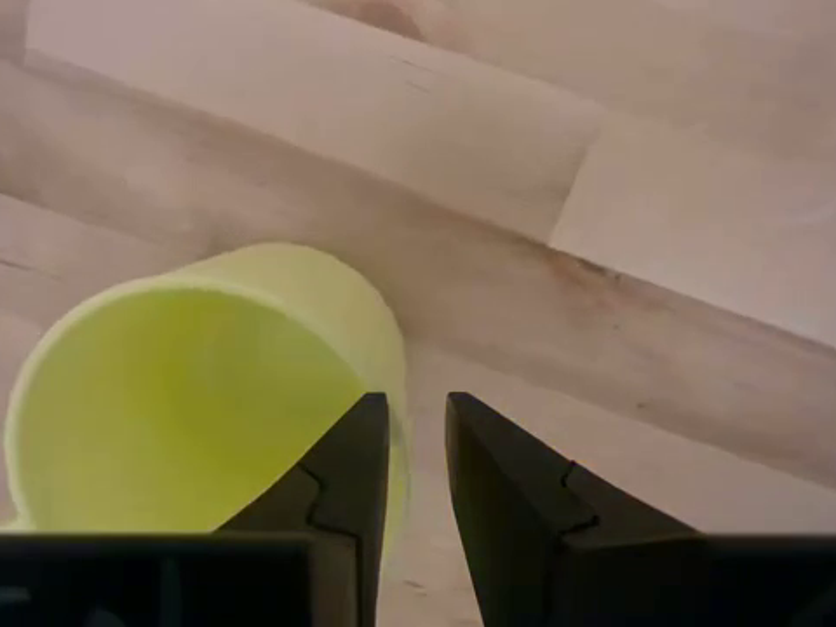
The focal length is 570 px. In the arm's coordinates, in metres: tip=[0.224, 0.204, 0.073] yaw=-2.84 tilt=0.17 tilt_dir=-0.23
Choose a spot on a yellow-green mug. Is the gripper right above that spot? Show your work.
Yellow-green mug: pixel (244, 359)
Where the gripper would land: (438, 301)
Offset right in the picture ≈ -0.066 m
Offset up in the picture ≈ -0.020 m
Picture right, in the arm's axes = (cos(yaw), sin(yaw)) = (cos(-2.84), sin(-2.84)) = (-0.955, -0.297)
Picture up, in the arm's axes = (-sin(yaw), cos(yaw)) = (0.297, -0.955)
Move = offset right · picture right + offset up · picture up = -0.066 · (-0.955, -0.297) + (-0.020) · (0.297, -0.955) = (0.057, 0.039) m
Goal = tip + move = (0.224, 0.204) + (0.057, 0.039) = (0.281, 0.243) m
Distance to move = √(0.057² + 0.039²) = 0.069 m
Lined up (within 0.02 m)? 0.069 ≥ 0.02, so no
